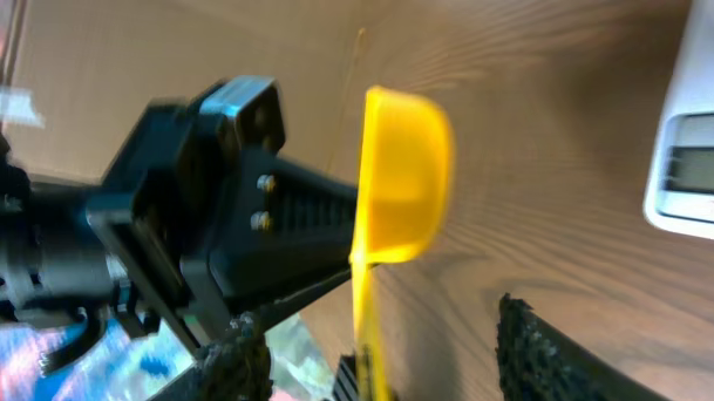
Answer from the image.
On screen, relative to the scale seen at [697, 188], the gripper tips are lower.
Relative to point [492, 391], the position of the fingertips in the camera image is higher.
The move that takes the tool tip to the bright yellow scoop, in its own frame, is 0.5 inches to the right, 1.6 inches up and 1.9 inches forward.
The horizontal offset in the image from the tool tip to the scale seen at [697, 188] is 6.6 inches to the right.
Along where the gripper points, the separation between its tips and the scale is 4.3 inches.
